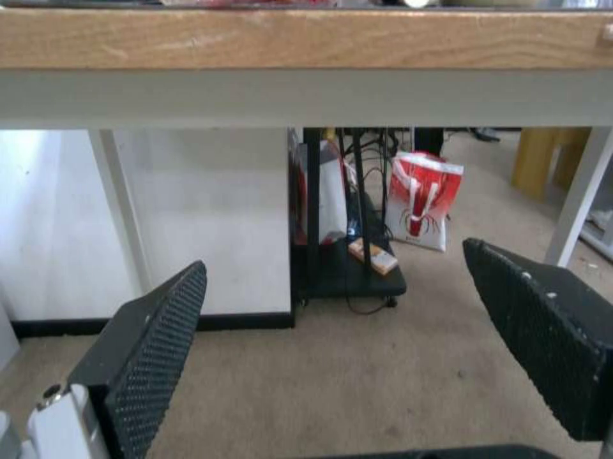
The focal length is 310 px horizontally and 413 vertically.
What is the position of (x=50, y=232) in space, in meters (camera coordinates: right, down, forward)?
(-0.756, -0.011, 0.890)

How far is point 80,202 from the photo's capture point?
864 millimetres

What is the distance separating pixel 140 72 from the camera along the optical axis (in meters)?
0.166

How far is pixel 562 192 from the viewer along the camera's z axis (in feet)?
6.317

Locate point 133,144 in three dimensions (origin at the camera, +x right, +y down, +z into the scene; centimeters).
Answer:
(-46.7, -18.4, 81.1)

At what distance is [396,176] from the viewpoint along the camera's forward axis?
138.9 cm

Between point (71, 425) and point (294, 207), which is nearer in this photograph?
point (71, 425)

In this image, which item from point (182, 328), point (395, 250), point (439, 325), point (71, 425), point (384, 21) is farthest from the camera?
point (395, 250)

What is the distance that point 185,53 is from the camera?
6.29 inches

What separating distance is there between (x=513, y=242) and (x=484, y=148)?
4.247 feet

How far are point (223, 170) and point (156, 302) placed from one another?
0.801 meters

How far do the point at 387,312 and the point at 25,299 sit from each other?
3.922ft

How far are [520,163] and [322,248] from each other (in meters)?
1.476

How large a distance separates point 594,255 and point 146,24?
185.6 centimetres

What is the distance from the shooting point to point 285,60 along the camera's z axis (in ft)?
0.534

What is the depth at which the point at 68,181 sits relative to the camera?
2.754 feet

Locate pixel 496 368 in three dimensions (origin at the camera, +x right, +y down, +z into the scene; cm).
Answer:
(57.2, 30.4, 95.2)

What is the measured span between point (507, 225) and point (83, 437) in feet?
6.203

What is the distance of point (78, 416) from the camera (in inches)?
2.39

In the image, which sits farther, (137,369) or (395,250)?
(395,250)

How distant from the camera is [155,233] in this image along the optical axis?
2.983 feet

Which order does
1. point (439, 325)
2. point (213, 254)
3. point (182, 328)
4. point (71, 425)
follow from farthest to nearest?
point (439, 325), point (213, 254), point (182, 328), point (71, 425)

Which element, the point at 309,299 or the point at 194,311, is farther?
the point at 309,299
